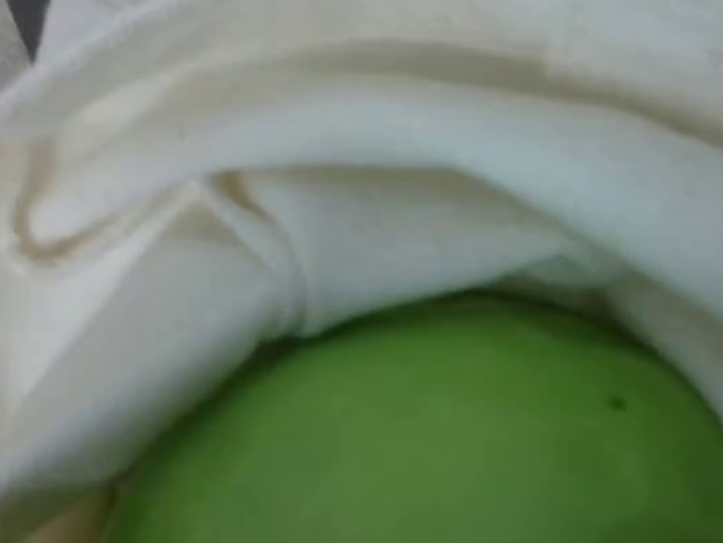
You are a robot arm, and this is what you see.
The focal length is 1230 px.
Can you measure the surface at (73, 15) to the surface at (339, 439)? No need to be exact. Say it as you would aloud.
five inches
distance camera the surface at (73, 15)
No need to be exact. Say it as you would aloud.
eight inches
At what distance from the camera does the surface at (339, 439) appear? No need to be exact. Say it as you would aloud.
four inches
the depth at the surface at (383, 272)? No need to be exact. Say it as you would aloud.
five inches
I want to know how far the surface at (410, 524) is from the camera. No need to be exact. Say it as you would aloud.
four inches
